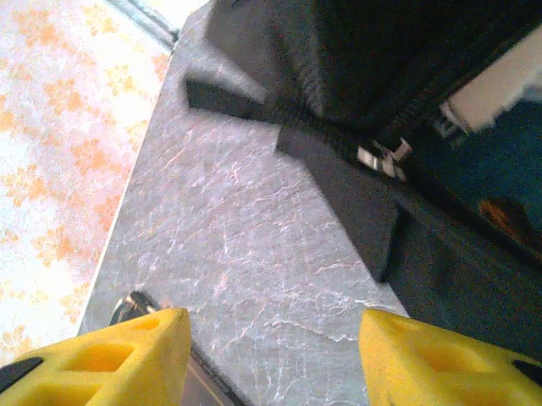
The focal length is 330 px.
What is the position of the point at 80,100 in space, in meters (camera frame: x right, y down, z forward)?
(-0.298, -0.153, 0.502)

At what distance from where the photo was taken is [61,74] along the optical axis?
0.484 m

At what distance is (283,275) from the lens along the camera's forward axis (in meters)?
0.233

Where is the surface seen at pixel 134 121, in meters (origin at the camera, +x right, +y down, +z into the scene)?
(-0.240, -0.135, 0.565)

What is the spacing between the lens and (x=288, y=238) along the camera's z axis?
9.48 inches

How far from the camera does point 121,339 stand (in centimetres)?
7.2

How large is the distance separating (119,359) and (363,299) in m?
0.147

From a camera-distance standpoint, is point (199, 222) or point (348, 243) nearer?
point (348, 243)

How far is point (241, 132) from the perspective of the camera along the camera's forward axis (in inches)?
12.80

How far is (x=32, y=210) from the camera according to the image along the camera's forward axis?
0.457 metres

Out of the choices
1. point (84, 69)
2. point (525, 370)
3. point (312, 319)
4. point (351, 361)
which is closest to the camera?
point (525, 370)

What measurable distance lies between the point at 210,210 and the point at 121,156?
315 millimetres

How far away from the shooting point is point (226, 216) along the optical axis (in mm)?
296

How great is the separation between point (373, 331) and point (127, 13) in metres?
0.637

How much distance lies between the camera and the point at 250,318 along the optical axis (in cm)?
23.9

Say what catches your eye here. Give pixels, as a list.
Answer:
- bag (381,51)
- small metal buckle (373,156)

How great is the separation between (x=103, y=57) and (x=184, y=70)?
0.165 meters

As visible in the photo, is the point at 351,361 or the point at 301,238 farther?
the point at 301,238
